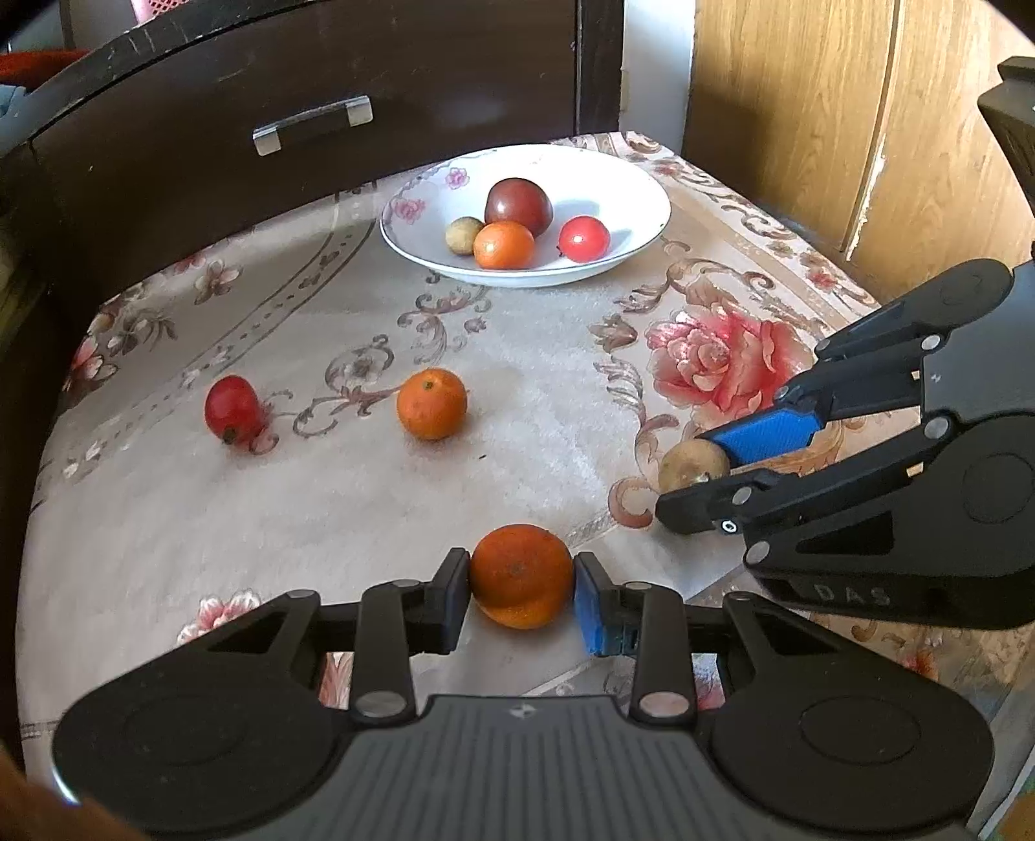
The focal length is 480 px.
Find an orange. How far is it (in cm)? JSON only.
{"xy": [522, 573], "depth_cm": 13.9}
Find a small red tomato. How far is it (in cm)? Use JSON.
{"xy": [235, 416], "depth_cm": 20.2}
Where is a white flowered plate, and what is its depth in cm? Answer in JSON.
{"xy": [583, 182], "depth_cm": 32.1}
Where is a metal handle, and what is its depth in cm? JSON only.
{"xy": [354, 112], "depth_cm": 27.7}
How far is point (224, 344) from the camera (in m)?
0.261
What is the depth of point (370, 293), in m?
0.281
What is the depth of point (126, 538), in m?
0.179
